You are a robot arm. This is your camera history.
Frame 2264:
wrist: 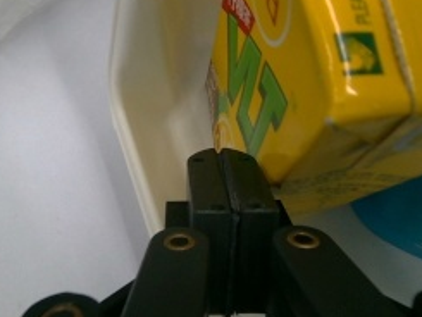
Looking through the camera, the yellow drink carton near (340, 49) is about 6 cm away.
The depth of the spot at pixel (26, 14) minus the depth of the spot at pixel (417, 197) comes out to 4 cm.
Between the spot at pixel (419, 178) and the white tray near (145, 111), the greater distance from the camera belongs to the white tray near (145, 111).
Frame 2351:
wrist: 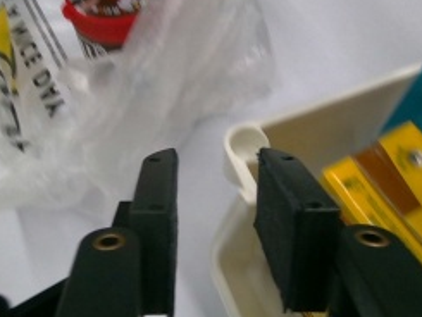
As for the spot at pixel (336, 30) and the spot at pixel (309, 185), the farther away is the spot at pixel (336, 30).
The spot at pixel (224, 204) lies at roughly 23 cm from the camera.
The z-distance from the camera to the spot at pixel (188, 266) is 21 cm.
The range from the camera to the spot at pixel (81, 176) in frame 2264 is 15 cm.
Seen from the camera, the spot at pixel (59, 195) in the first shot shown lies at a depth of 15 cm.
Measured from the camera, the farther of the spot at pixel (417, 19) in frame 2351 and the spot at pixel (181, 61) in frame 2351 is the spot at pixel (417, 19) in frame 2351.
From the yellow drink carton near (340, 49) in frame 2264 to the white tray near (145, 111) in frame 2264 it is 10 cm.
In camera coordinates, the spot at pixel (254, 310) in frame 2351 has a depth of 20 cm.
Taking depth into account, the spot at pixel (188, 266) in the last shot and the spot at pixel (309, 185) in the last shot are 15 cm apart.
